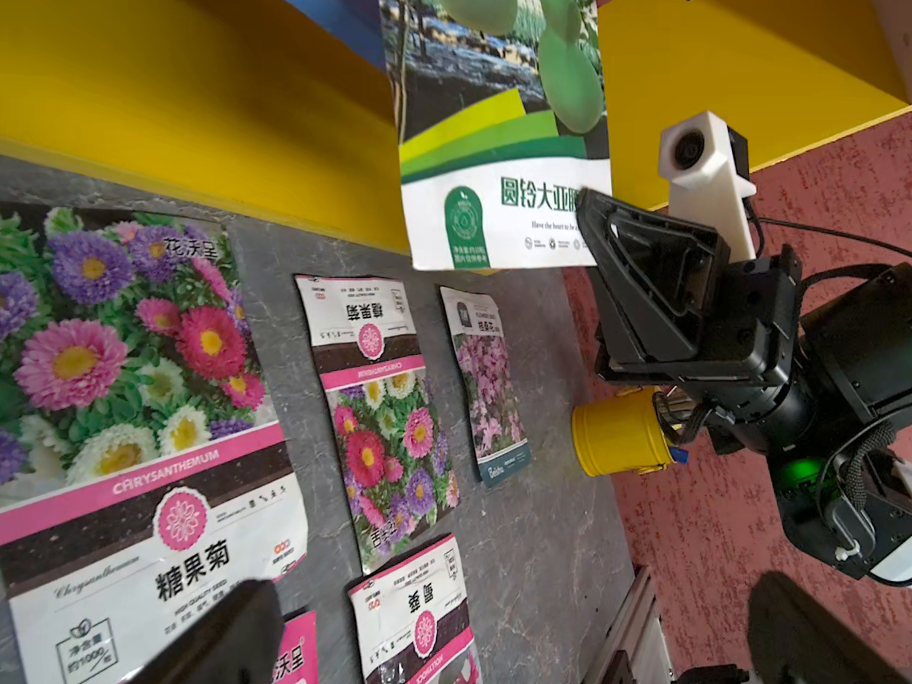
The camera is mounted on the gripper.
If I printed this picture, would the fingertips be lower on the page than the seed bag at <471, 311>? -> Yes.
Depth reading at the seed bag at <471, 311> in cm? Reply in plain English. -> Looks like 47.5 cm.
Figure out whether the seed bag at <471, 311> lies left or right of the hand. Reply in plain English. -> It's left for the seed bag at <471, 311>.
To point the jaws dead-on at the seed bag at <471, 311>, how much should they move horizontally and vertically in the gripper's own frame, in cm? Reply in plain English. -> Shift 3.9 cm left and 11.8 cm down.
